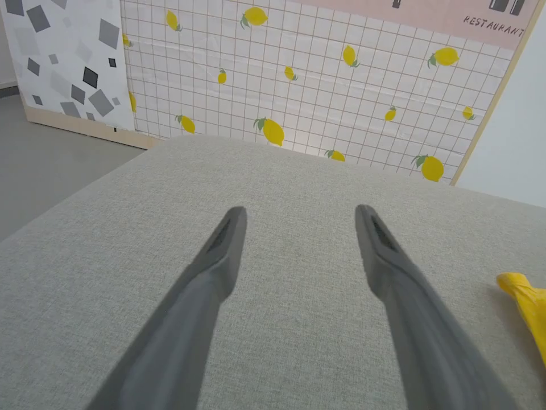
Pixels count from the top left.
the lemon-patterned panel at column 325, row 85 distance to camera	88.1 cm
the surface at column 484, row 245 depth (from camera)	32.5 cm
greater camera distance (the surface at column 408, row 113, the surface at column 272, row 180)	the surface at column 408, row 113
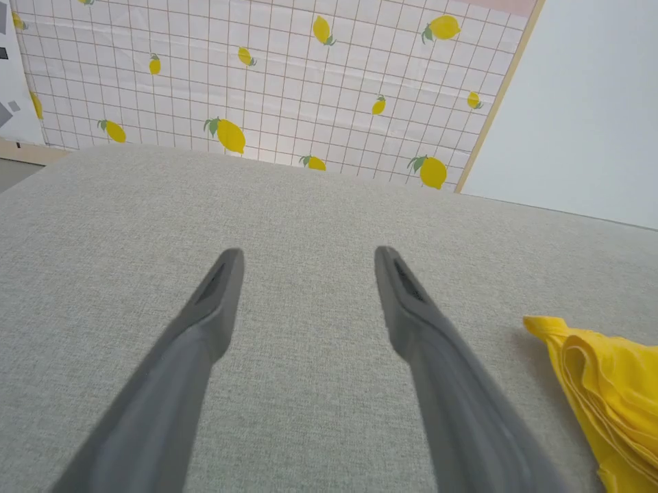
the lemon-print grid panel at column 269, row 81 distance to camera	82.5 cm
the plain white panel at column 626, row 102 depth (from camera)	102.9 cm
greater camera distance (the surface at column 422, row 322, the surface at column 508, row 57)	the surface at column 508, row 57
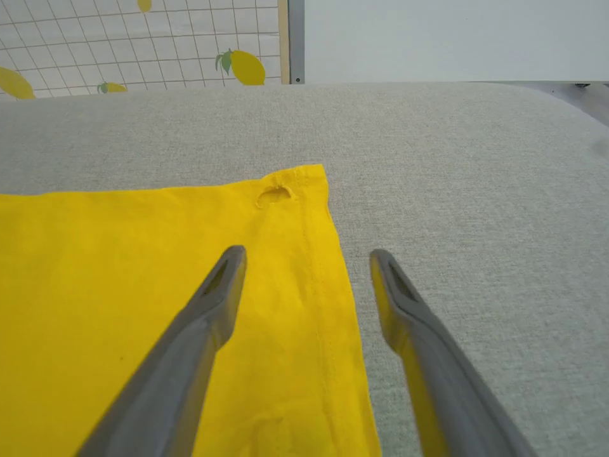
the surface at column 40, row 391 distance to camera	11.0 cm
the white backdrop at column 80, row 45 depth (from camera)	66.8 cm
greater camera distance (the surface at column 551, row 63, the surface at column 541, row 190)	the surface at column 551, row 63
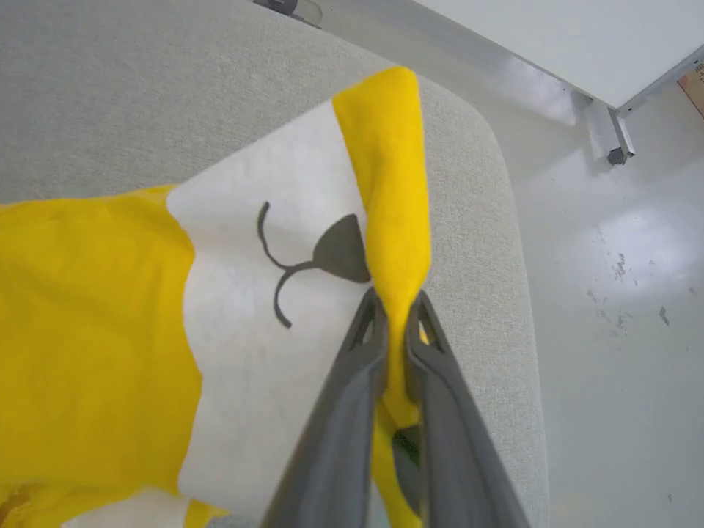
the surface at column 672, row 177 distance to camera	131.9 cm
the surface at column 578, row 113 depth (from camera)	116.6 cm
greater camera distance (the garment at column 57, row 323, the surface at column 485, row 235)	the surface at column 485, row 235
